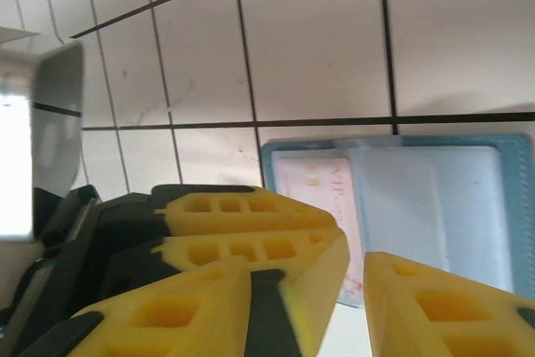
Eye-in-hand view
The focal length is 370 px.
The along-axis distance from the fingertips to the pale card seen at (327,189) works out to 4.4 inches.
The TCP must translate sideways to align with the pale card seen at (327,189), by 0.6 inches to the right.
